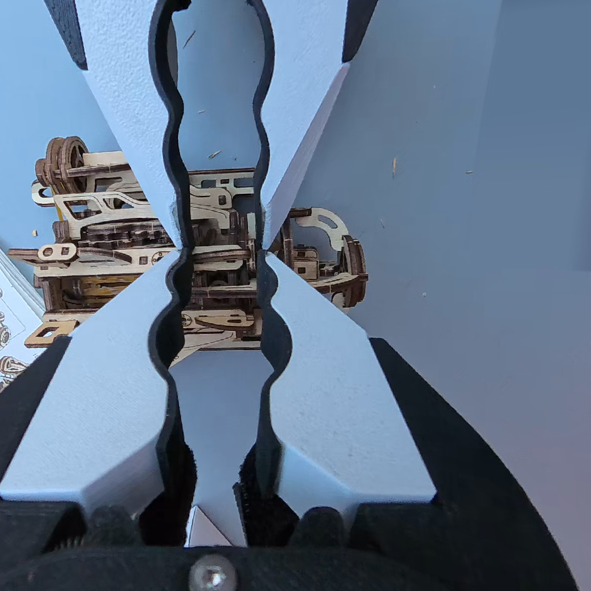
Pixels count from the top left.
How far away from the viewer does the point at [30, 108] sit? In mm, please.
197mm
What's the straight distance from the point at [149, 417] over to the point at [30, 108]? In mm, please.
209mm
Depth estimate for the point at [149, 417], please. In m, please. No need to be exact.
0.07m
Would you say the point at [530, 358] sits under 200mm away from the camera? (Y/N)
N
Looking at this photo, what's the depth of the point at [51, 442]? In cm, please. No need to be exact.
7cm
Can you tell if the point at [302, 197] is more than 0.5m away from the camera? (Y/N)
N
